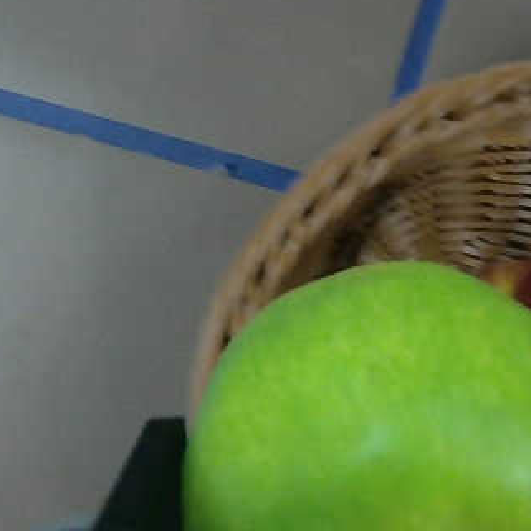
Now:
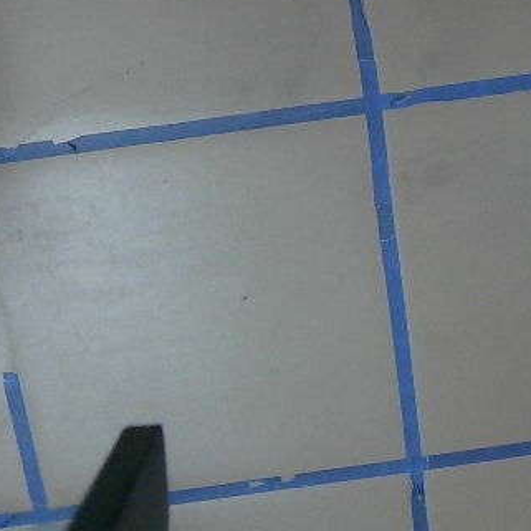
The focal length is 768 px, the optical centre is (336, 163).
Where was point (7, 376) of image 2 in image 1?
out of view
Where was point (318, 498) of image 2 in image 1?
out of view
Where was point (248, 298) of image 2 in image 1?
out of view
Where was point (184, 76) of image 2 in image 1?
out of view
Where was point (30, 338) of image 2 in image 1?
out of view
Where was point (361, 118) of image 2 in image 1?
out of view
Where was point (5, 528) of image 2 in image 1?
out of view
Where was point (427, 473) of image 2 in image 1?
out of view
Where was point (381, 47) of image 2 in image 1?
out of view
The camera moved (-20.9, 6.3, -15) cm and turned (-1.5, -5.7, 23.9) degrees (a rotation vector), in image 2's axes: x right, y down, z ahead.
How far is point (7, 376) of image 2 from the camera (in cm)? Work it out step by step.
Same point in image 1: out of view, so can't triangulate
Estimated depth ≈ 47.8 cm
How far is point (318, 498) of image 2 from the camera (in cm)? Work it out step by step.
Same point in image 1: out of view, so can't triangulate
Estimated depth ≈ 50.4 cm
